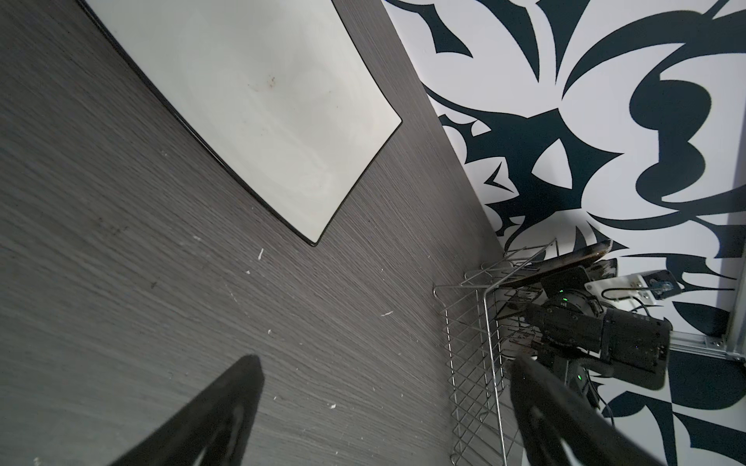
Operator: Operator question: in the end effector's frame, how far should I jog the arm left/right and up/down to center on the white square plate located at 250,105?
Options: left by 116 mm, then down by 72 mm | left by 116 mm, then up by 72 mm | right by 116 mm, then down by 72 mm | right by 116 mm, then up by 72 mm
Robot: left by 116 mm, then up by 72 mm
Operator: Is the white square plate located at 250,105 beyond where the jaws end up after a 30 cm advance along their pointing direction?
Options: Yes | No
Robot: No
